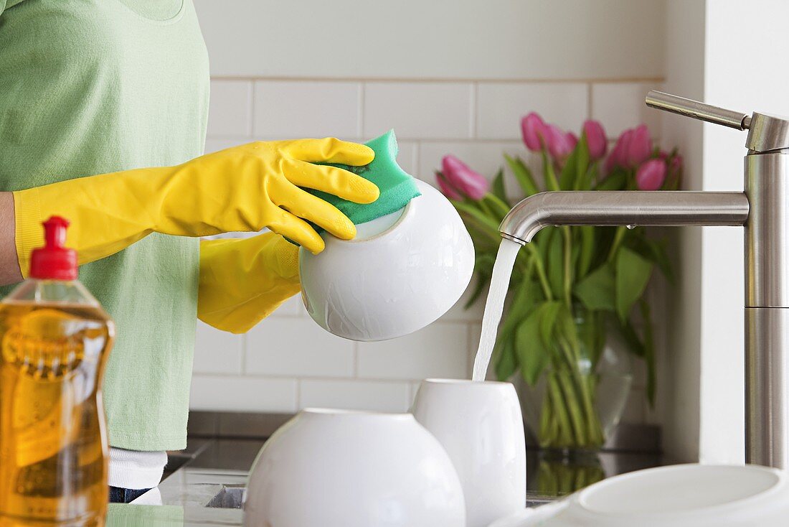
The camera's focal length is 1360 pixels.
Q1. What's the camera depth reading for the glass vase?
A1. approx. 1.8 metres

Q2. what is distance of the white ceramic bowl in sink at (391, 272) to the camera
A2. approx. 1.0 metres

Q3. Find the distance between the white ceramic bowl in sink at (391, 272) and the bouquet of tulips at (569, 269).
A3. approx. 0.8 metres

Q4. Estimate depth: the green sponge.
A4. approx. 1.0 metres

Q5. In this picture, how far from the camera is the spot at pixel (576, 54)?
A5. approx. 1.9 metres

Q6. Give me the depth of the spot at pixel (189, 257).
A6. approx. 1.3 metres

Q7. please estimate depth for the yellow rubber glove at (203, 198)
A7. approx. 1.1 metres

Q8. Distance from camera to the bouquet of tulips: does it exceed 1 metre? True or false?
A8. true

